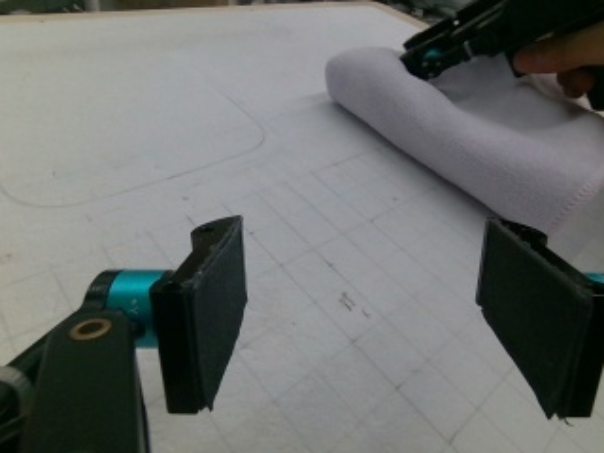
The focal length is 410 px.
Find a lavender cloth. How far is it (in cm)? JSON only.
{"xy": [529, 151], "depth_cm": 21.9}
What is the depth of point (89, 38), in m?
0.319
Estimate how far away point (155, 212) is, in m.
0.192
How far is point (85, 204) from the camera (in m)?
0.188
